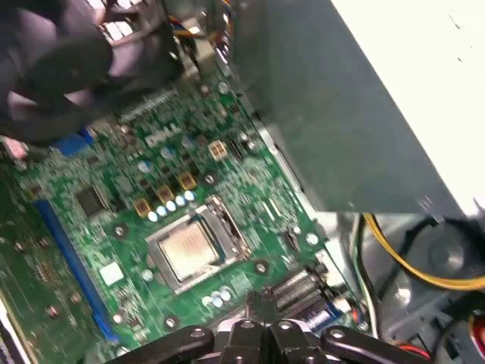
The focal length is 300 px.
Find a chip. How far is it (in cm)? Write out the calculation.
Location: (92, 204)
Endpoints: (84, 189), (97, 214)
Size in the image = √((97 - 84)² + (214 - 189)²) = 28 px
Real size ≈ 2.1 cm
Depth = focal length · real size / size in the image = 300 · 2.1 / 28 = 22.5 cm
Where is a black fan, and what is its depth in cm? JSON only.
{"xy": [66, 73], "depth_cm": 12.8}
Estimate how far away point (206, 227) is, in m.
0.216
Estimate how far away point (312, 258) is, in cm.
22.1
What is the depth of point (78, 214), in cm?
21.8
